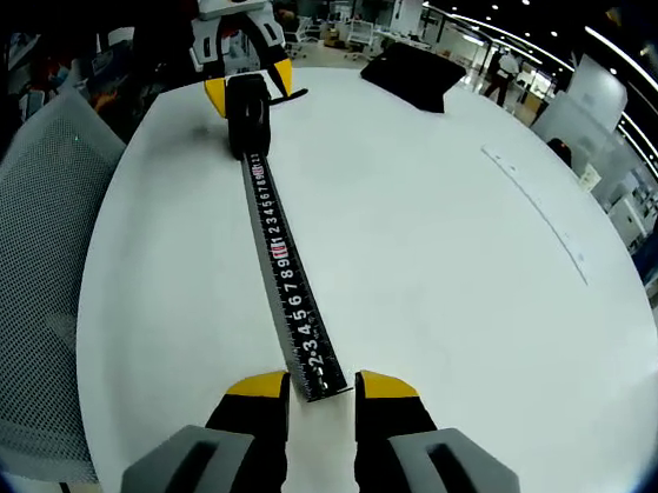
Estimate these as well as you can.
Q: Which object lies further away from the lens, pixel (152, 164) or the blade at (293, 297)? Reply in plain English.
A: That would be pixel (152, 164).
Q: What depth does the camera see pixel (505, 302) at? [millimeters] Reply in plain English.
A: The camera is 185 mm from pixel (505, 302).
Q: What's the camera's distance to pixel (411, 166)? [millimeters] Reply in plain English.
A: About 275 mm from the camera.
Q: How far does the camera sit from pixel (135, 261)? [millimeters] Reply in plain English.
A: Its depth is about 168 mm.
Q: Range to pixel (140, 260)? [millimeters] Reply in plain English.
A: Its depth is about 170 mm.
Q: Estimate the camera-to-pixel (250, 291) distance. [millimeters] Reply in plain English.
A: Depth: 169 mm.
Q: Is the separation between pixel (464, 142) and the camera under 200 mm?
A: no
